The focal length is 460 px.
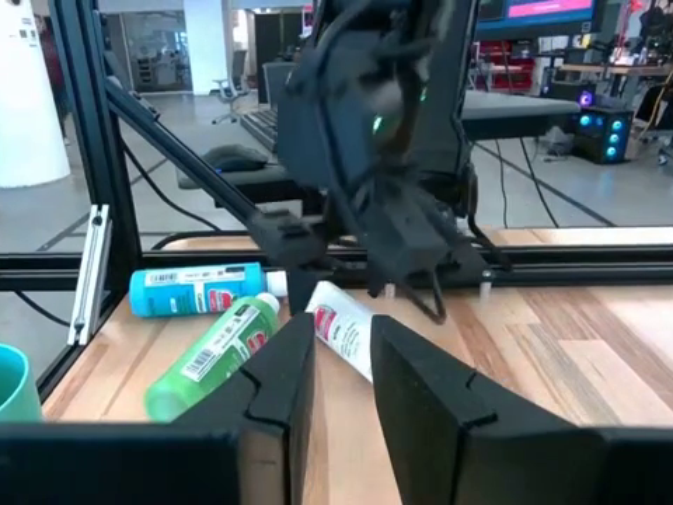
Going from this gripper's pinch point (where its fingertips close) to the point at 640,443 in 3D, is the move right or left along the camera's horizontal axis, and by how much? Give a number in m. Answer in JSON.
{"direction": "right", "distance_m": 0.022}

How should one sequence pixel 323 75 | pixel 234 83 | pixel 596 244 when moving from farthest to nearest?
pixel 234 83 → pixel 596 244 → pixel 323 75

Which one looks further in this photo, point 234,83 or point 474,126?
point 234,83

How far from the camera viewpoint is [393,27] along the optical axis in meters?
0.296

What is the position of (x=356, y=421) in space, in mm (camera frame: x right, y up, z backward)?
(15, -128, -346)

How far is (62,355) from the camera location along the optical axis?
16.14 inches

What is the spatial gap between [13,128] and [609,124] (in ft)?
16.861

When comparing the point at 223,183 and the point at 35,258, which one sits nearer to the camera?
the point at 223,183

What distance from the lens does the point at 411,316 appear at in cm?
48.1

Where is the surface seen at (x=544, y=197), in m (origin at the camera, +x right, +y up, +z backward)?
(1.591, 0.426, -3.638)

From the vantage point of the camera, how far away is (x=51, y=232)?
2.824 metres

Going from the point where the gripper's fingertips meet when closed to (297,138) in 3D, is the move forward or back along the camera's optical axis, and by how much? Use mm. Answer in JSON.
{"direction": "forward", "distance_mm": 211}

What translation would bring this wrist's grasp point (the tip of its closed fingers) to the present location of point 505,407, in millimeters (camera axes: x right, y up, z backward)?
(22, -3, 44)

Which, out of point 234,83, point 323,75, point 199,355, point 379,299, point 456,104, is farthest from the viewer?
point 234,83

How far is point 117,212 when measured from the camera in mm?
484

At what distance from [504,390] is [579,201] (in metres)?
3.888

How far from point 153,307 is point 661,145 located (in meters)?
5.201

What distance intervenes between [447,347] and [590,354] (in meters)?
0.126

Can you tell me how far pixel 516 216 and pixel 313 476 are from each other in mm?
3216

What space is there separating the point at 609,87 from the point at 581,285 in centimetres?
495.7

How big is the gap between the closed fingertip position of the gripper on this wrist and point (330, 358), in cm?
31.5

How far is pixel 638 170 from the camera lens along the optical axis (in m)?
4.339

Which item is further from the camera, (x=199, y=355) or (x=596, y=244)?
(x=596, y=244)

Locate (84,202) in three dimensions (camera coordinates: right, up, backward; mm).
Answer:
(-1938, 384, -3355)

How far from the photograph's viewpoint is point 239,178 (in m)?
0.741

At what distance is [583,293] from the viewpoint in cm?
53.0

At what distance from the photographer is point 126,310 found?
19.05 inches
